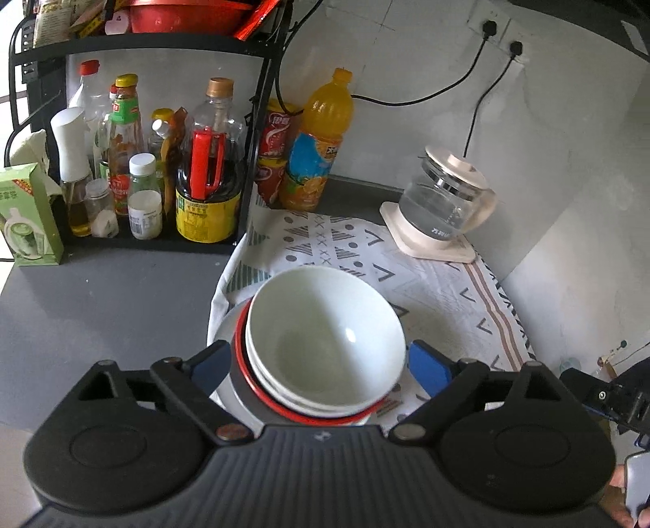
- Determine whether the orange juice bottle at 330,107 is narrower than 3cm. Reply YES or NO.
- NO
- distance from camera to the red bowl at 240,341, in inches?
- 10.3in.
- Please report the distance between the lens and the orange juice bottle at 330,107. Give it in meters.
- 0.429m, roughly.
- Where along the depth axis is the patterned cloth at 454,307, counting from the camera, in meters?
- It's roughly 0.532m from the lens.
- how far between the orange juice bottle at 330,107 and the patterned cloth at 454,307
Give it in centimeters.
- Estimated: 41.7cm.
